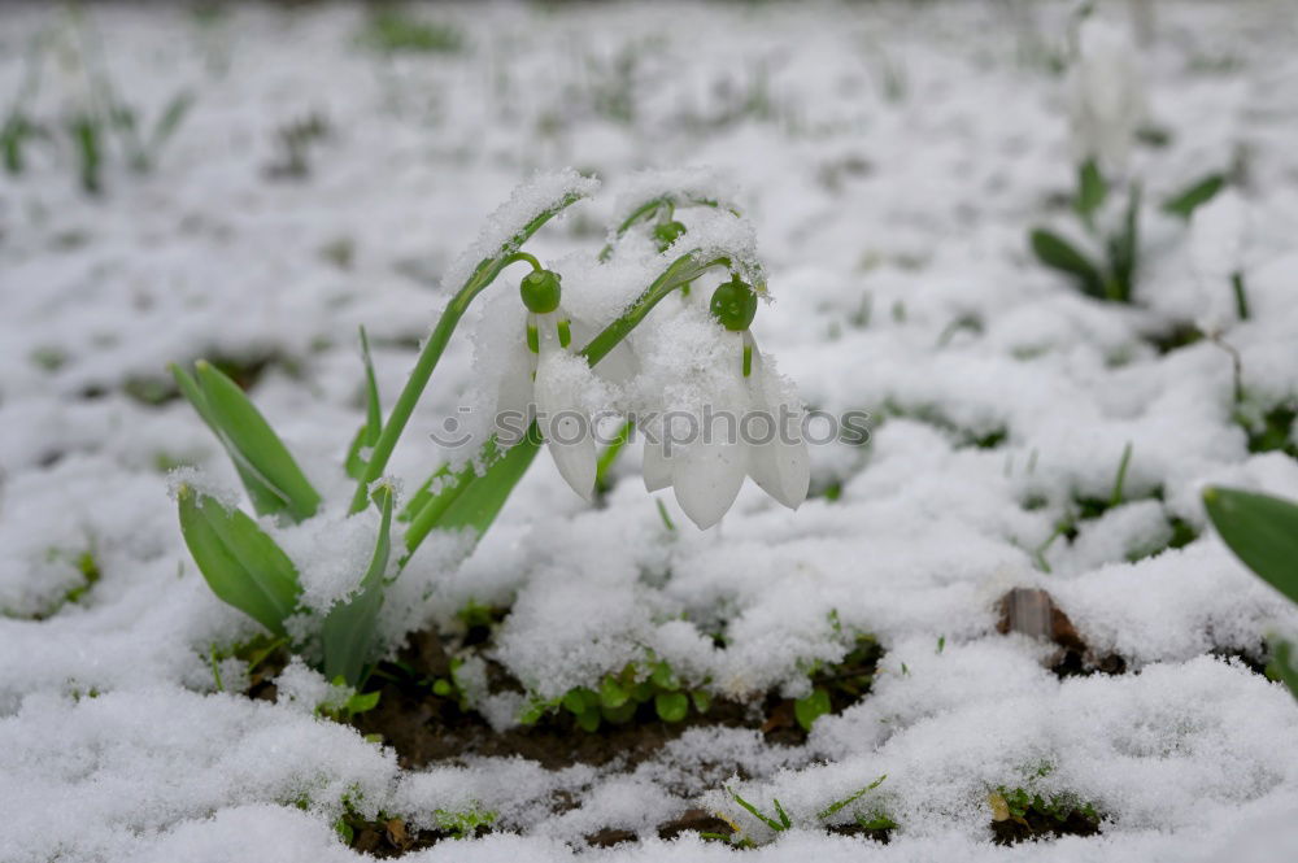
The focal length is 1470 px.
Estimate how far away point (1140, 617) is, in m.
0.24
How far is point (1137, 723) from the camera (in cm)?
21.7
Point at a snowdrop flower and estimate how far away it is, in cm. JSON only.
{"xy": [750, 443], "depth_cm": 19.6}
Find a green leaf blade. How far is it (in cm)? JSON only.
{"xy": [360, 607], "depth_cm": 22.7}
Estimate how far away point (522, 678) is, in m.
0.24
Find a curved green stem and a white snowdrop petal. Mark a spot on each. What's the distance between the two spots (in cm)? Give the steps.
Curved green stem: at (532, 439), depth: about 22.2 cm
White snowdrop petal: at (778, 440), depth: about 19.5 cm
Difference in the image plane: about 3.5 cm
Depth difference = 22.2 - 19.5 = 2.7 cm
Total distance = sqrt(difference in the image plane^2 + depth difference^2) = sqrt(3.5^2 + 2.7^2) = 4.4 cm
